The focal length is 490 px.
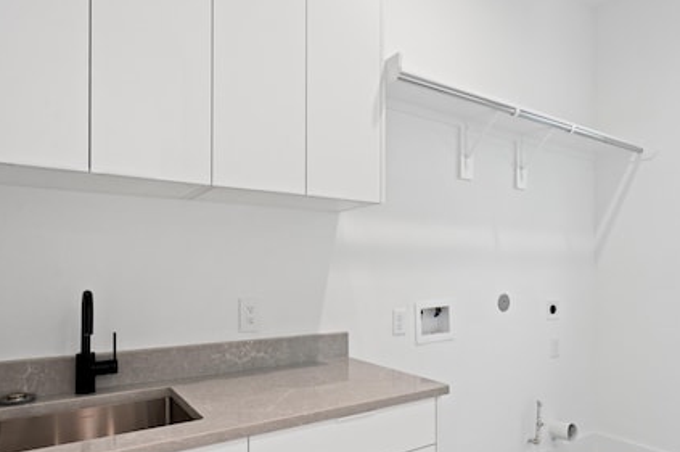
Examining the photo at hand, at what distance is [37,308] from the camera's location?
5.11 ft

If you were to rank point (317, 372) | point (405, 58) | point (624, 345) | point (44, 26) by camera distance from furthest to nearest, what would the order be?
point (624, 345), point (405, 58), point (317, 372), point (44, 26)

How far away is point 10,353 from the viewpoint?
4.97 ft

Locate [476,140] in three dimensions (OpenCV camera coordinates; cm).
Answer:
(70, -43, 250)

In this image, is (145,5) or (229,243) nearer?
(145,5)

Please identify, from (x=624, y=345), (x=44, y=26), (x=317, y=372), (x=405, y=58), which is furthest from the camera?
(x=624, y=345)

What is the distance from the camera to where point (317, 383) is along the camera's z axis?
1.62 m

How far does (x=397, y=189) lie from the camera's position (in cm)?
230

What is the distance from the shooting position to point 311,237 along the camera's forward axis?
81.1 inches

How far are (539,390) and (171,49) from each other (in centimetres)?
253

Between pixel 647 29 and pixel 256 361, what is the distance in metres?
2.99

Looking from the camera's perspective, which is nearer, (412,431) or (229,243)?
(412,431)

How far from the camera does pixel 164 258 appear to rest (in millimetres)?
1759

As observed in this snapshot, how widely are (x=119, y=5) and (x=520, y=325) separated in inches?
92.4

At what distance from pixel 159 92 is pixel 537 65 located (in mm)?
2303

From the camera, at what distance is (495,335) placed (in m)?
2.58

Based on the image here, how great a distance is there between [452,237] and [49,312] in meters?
1.73

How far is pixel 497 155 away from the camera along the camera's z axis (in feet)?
8.76

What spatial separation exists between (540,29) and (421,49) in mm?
1003

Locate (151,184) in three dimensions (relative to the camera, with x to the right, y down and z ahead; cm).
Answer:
(-55, -12, 151)

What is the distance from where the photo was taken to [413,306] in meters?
2.31

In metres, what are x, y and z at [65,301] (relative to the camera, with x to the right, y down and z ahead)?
(-0.85, 0.24, 1.59)

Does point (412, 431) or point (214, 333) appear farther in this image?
point (214, 333)
